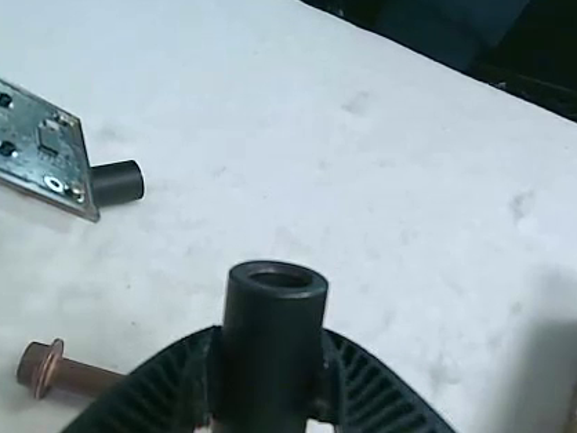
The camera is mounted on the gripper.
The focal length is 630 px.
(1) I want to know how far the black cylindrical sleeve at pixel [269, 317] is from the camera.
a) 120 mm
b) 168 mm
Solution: a)
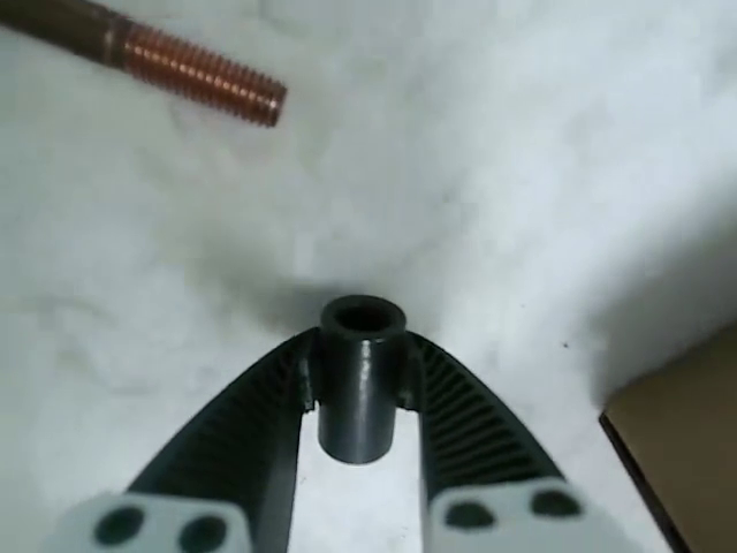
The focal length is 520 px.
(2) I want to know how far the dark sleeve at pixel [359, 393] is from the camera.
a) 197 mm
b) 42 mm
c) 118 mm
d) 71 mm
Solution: c)
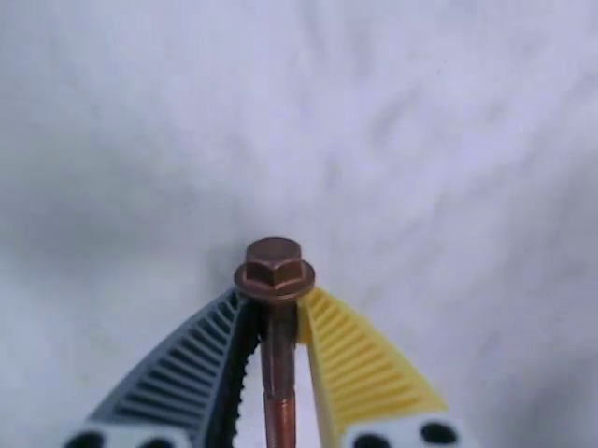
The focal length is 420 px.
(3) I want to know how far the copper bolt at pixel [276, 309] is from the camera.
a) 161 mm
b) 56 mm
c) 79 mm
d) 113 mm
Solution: d)
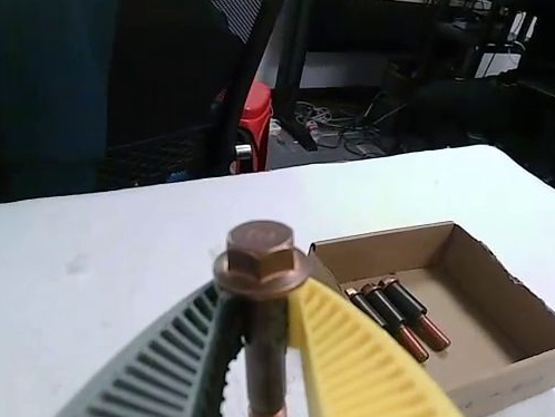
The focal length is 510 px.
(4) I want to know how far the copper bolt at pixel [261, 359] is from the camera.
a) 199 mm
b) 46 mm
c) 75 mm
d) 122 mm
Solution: d)
